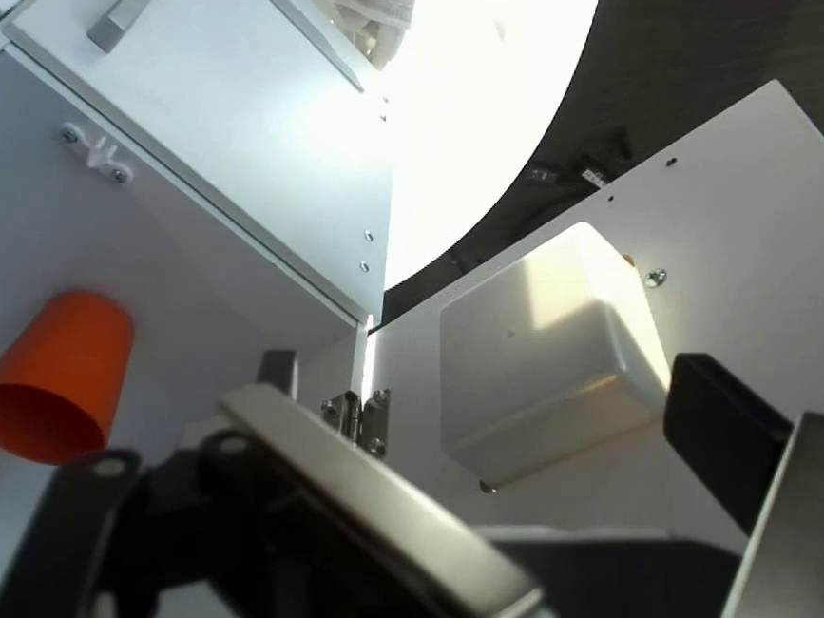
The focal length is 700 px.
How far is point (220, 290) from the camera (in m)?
0.418
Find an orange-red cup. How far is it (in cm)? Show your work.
Position in the image: (59, 380)
Edge pixels: (15, 341), (112, 422)
Size in pixels = √((112 − 15)² + (422 − 341)²) = 126 px
Real size ≈ 7.2 cm
Depth = focal length × real size / size in pixels = 700 × 7.2 / 126 = 40.0 cm
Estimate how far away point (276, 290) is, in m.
0.415
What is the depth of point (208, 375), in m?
0.471
